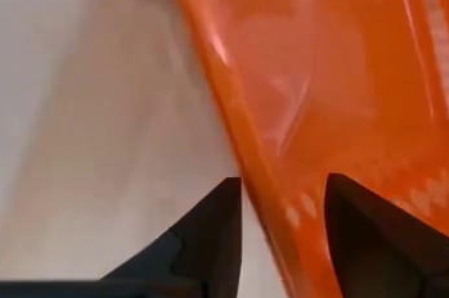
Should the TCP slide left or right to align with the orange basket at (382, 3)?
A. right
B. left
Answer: A
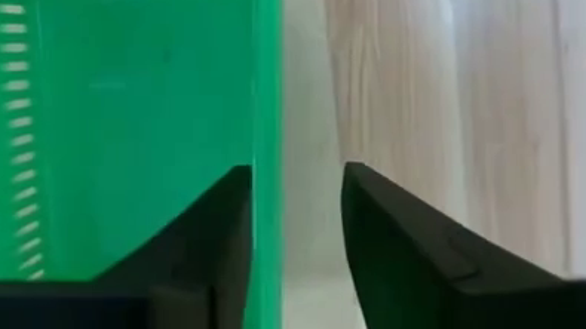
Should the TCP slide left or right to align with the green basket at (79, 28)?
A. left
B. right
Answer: A
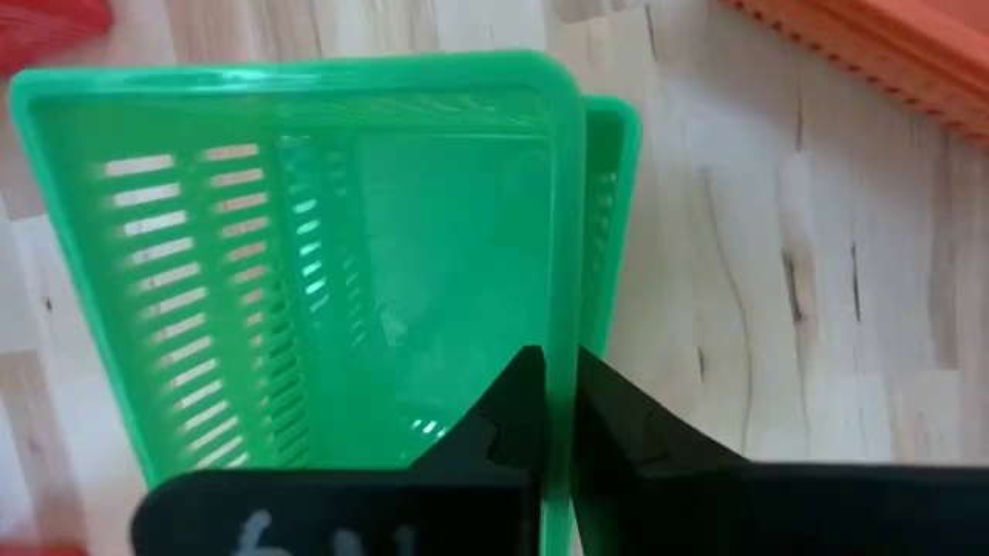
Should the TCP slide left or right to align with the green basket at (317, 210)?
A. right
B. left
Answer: B
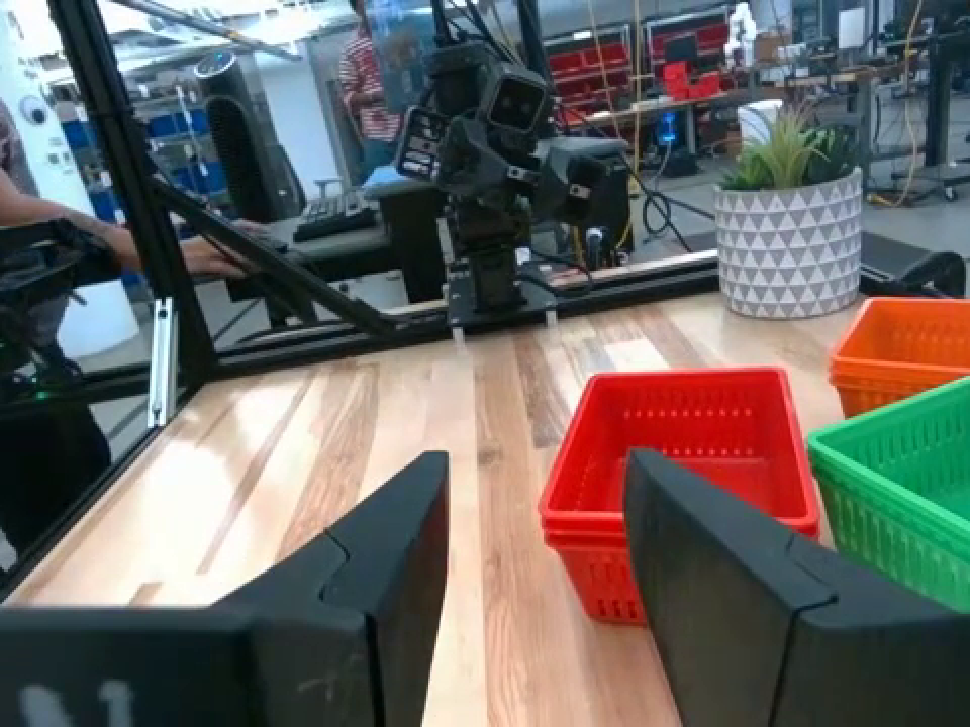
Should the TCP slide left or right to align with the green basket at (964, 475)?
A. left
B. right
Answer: B
